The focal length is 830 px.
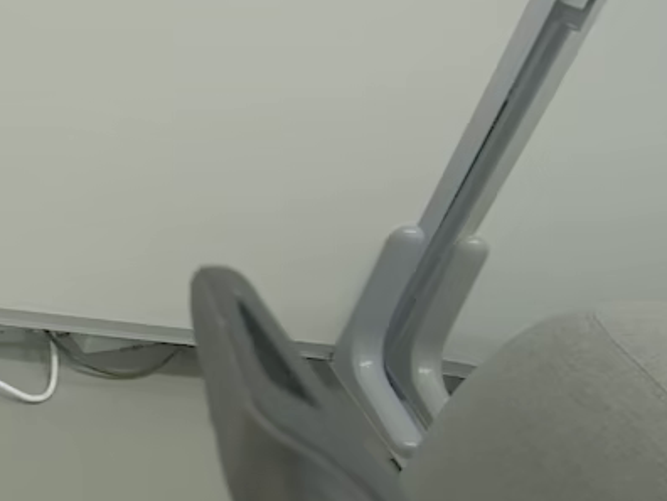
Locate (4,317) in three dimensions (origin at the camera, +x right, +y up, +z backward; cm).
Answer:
(-33.3, -7.3, -81.1)

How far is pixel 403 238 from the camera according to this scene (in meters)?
0.94

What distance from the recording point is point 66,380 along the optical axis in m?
0.87

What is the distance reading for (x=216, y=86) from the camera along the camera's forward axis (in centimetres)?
76.7

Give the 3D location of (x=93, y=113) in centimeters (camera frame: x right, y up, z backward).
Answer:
(-21.3, 12.6, -73.2)

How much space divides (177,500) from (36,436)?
15.2cm

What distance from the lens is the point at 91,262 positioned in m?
0.82

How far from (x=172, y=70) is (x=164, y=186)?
4.73 inches

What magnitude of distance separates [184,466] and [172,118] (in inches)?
13.95

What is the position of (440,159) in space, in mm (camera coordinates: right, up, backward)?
(102, 93, -911)

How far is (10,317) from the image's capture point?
81.5 centimetres

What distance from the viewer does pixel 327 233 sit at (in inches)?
35.83

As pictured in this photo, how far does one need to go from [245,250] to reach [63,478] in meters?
0.30

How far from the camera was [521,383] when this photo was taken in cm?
65.7

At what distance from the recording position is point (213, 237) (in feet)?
2.81

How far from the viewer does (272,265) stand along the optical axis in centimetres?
90.5

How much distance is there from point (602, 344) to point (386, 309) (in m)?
0.37

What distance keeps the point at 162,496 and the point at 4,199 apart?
1.074 ft
